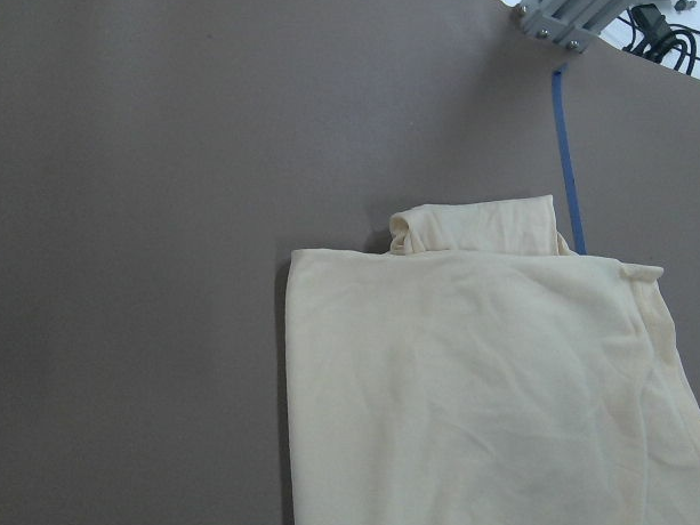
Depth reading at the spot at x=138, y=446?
Roughly 0.241 meters.

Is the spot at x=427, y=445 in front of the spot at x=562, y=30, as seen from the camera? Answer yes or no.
yes

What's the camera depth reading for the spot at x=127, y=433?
Roughly 0.241 meters from the viewpoint.

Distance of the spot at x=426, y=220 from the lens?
Estimated at 0.324 meters.

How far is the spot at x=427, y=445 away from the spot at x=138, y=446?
They're about 0.149 meters apart.

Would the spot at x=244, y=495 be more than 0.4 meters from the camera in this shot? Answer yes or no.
no

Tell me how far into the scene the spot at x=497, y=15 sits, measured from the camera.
Maybe 0.445 meters.

